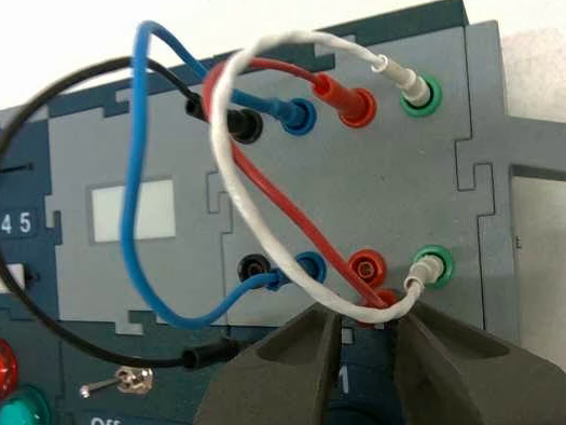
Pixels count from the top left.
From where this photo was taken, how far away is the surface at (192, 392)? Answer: 192mm from the camera.
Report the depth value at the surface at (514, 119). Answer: Looks like 134mm.
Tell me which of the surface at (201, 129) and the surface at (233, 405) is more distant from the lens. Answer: I think the surface at (201, 129).
